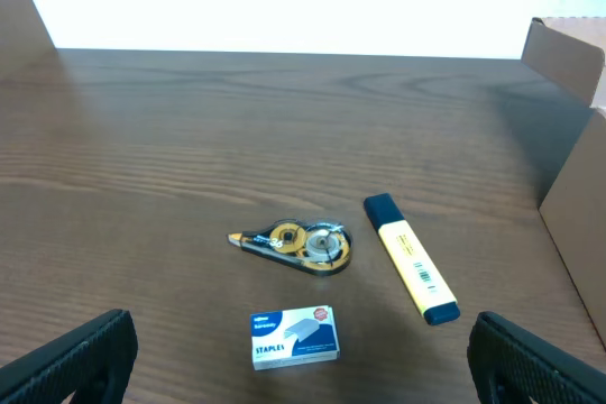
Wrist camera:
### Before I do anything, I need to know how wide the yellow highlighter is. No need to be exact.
Approximately 1 inch.

